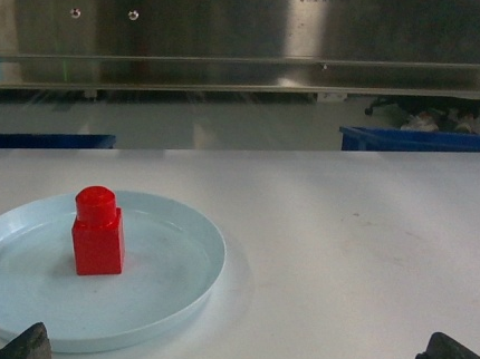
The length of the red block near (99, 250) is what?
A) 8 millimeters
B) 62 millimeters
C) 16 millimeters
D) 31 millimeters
B)
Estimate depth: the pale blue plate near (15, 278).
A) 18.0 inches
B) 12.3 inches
B)
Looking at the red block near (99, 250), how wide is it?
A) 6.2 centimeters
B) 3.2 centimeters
B)
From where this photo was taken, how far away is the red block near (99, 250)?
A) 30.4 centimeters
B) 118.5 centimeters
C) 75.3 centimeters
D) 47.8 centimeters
A)
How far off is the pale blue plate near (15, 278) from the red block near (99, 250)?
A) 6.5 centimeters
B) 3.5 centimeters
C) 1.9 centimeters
A)
